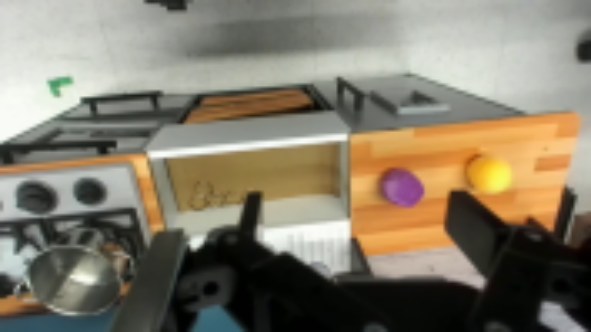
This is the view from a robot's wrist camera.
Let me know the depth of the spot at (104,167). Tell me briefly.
Close to 51.1 centimeters.
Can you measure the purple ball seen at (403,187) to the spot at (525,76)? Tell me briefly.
Close to 92.2 centimeters.
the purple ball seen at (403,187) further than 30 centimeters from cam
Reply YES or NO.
YES.
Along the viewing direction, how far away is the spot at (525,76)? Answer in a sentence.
It's roughly 115.6 centimeters from the lens.
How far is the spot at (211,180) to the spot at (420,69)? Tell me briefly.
Around 81.3 centimeters.
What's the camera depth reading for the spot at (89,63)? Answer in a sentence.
The camera is 99.0 centimeters from the spot at (89,63).
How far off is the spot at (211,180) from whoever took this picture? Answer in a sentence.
It's about 65.2 centimeters away.
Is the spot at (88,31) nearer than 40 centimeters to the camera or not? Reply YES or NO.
NO.
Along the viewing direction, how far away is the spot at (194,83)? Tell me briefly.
Estimated at 105.2 centimeters.
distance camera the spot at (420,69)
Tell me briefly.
111.3 centimeters from the camera.
